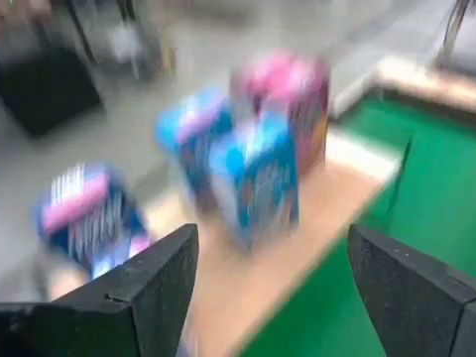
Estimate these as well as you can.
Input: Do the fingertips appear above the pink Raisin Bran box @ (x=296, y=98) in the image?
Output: no
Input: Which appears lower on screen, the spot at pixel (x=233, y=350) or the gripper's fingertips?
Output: the spot at pixel (x=233, y=350)
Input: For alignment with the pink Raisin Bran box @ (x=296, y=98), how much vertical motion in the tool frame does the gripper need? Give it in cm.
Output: up 2.4 centimeters
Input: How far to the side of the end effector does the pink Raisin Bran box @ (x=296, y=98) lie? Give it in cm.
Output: right 4.0 centimeters
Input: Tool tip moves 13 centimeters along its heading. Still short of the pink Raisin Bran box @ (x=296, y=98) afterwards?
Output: yes
